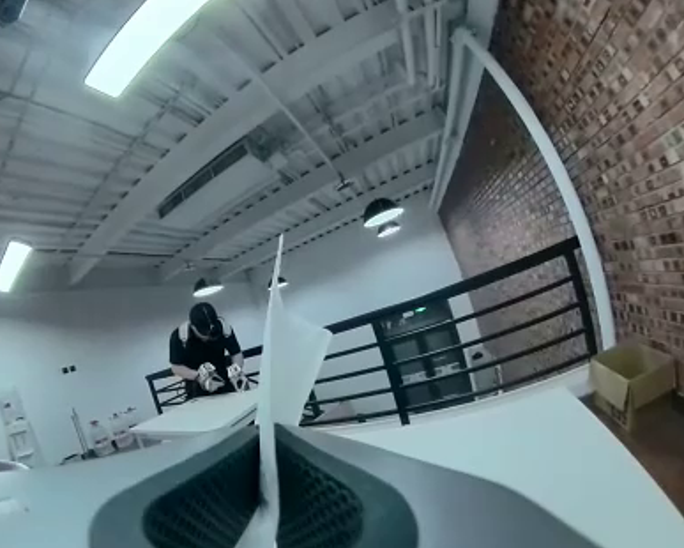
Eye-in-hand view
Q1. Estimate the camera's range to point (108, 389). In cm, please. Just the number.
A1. 271.1

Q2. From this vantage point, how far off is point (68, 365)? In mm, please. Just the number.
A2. 2257

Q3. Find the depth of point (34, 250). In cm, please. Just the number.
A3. 182.3

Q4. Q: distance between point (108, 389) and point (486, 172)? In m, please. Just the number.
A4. 5.550

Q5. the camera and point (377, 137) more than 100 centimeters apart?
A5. Yes

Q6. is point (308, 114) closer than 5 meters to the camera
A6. Yes

